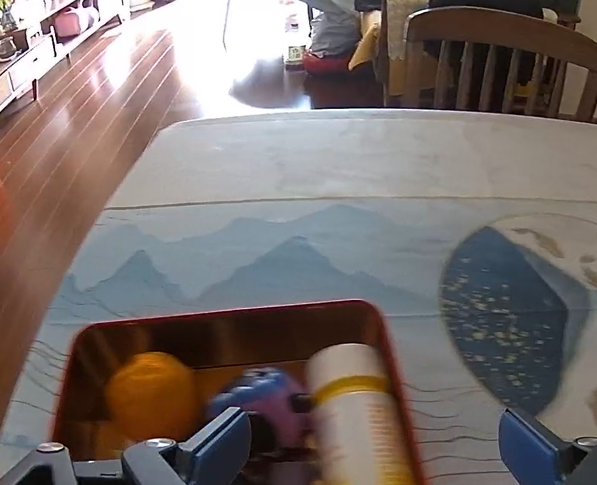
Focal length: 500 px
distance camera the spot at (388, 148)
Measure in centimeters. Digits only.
52.6
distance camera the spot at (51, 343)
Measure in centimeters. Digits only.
34.7
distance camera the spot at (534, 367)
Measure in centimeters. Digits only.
30.5
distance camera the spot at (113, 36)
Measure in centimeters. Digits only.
364.9
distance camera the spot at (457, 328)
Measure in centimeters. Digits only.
33.7
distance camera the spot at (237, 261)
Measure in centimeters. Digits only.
40.2
